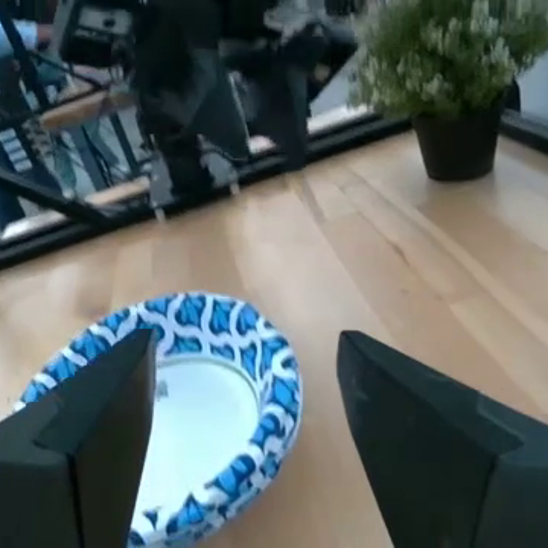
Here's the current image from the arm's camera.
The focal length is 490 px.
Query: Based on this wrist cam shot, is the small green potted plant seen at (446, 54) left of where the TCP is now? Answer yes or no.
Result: No
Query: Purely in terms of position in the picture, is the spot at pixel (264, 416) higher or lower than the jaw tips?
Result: The spot at pixel (264, 416) is lower in the picture.
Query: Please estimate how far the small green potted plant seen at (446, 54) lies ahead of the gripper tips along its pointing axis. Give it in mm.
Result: 355 mm from the fingertips.
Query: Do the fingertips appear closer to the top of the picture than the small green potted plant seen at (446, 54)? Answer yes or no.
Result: No.
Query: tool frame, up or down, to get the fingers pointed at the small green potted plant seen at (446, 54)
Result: Move the gripper up.
